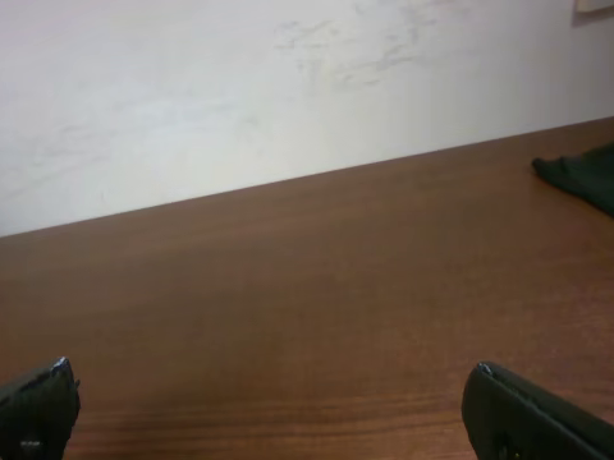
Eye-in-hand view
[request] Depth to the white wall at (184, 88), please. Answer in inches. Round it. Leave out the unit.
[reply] 22
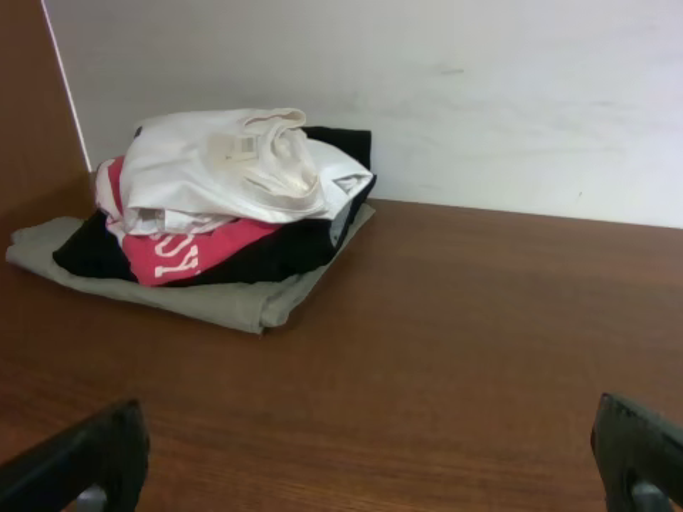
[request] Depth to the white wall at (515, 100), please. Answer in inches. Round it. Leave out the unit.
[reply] 21
